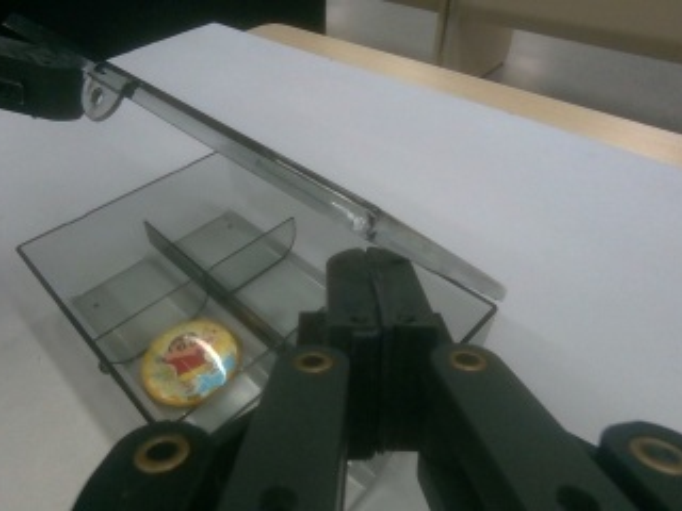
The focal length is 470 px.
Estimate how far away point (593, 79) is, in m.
2.020
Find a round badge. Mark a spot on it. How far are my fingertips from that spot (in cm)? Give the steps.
Where the fingertips would meet: pixel (359, 282), depth ≈ 11.2 cm
Round badge: pixel (190, 363), depth ≈ 21.1 cm
Forward = object depth − fingertip depth = 21.1 − 11.2 = 9.9 cm
Right of the fingertips ≈ -6.9 cm
Down from the fingertips ≈ 4.2 cm
Distance = √(forward² + right² + down²) = √(9.9² + (-6.9)² + 4.2²) = 12.8 cm
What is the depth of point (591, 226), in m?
0.286
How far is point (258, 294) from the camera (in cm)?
25.0
